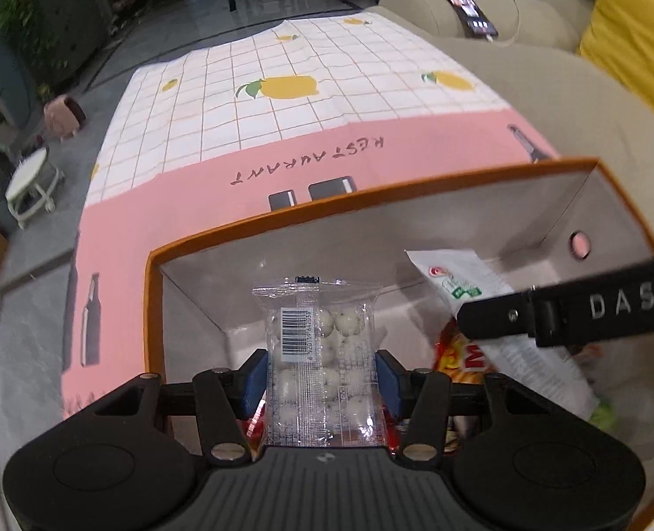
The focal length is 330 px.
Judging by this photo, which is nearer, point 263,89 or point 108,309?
point 108,309

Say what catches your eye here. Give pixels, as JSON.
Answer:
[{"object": "phone", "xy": [473, 16]}]

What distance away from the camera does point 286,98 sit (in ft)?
1.300

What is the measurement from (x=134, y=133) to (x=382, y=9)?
2.303 feet

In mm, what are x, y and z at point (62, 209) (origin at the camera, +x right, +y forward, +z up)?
(-1012, 935, 230)

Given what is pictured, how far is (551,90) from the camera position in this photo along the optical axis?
1.353 feet

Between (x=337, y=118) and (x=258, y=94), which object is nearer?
(x=337, y=118)

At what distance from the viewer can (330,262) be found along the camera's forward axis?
0.191m

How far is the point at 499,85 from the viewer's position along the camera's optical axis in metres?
0.413

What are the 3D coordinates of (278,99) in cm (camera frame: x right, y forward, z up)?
(-6.4, 39.6, 22.4)

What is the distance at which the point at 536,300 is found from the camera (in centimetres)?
10.0

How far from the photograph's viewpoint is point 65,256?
81.4 centimetres

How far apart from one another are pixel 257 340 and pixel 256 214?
122mm

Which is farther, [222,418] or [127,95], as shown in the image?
[127,95]

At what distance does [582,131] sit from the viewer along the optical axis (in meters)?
0.352

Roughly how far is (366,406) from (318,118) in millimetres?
333

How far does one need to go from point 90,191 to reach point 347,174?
0.340 metres

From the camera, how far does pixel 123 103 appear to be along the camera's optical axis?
1.576 ft
